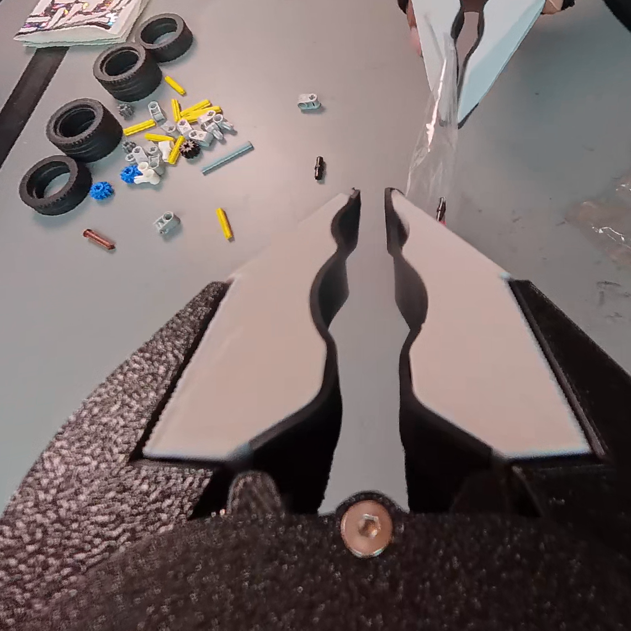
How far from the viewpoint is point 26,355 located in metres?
0.303

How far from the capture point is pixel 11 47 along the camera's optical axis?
1.349 feet

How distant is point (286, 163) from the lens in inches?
11.76

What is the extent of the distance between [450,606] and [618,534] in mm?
24

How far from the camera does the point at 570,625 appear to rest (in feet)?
0.153

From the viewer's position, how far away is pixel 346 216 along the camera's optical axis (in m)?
0.123

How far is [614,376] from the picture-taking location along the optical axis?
0.071 meters

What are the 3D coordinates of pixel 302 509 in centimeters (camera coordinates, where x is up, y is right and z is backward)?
(-8.8, -0.3, -23.1)

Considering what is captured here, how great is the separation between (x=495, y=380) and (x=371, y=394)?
0.555ft

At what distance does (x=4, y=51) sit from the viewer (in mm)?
411

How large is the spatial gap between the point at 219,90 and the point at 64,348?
207 mm

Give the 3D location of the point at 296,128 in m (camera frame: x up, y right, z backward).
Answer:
(0.135, -0.013, -0.305)

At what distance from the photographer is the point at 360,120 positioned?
29.3 centimetres

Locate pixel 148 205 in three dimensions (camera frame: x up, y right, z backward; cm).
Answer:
(7.9, -11.1, -31.6)

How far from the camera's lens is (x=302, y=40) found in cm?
33.0
